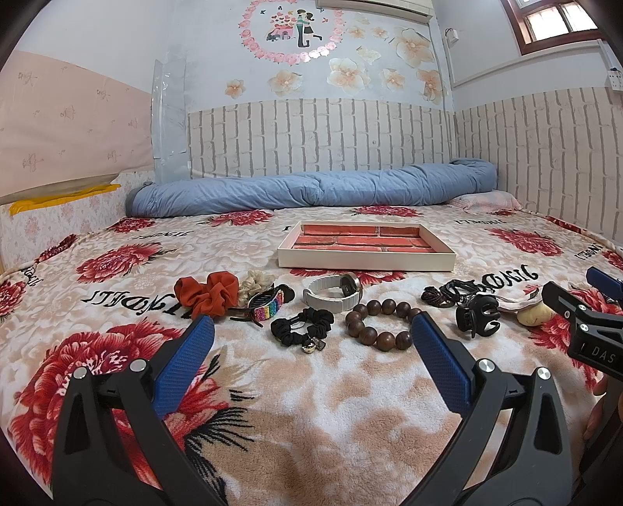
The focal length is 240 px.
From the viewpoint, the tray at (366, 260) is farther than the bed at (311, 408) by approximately ten inches.
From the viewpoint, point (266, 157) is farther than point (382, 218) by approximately twenty-four inches.
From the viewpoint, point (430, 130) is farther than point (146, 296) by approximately forty-two inches.
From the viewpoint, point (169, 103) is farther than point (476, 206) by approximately ten inches.
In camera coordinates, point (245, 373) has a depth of eight inches.
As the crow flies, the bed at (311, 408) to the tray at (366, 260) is eleven inches.
